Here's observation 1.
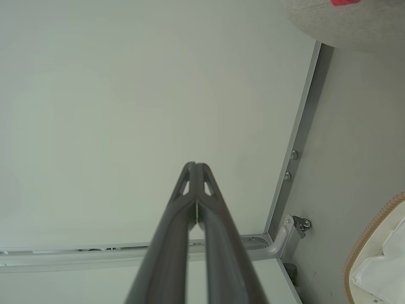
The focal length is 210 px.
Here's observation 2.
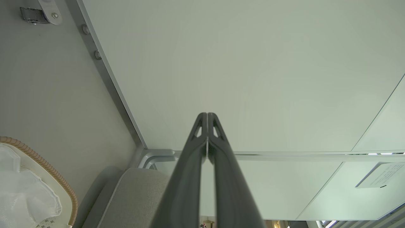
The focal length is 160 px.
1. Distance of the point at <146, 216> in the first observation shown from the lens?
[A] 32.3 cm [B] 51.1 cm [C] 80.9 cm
[C]
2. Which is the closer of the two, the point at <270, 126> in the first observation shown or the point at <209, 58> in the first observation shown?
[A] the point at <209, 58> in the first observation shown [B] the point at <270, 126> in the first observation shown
[A]
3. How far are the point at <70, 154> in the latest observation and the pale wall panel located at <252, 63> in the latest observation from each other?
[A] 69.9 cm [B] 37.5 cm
[A]
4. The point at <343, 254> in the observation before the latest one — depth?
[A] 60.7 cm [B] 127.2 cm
[A]
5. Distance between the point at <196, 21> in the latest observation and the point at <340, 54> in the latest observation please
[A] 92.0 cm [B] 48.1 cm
[B]
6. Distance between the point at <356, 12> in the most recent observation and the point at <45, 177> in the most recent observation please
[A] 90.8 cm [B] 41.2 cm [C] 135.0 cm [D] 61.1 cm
[A]
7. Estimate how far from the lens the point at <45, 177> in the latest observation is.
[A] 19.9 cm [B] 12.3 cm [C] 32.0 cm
[C]
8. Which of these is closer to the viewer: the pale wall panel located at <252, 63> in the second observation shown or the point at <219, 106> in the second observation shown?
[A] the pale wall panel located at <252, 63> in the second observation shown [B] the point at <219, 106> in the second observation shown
[A]
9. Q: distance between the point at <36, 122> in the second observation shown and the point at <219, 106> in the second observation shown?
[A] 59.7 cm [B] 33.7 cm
[A]
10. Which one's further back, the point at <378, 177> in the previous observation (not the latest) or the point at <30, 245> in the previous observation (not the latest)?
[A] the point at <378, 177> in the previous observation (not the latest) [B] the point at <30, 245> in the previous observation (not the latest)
[B]
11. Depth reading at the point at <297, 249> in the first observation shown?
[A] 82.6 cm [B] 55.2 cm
[A]
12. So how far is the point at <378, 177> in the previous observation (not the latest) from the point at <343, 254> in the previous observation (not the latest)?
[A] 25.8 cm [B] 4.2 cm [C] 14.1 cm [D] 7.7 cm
[A]
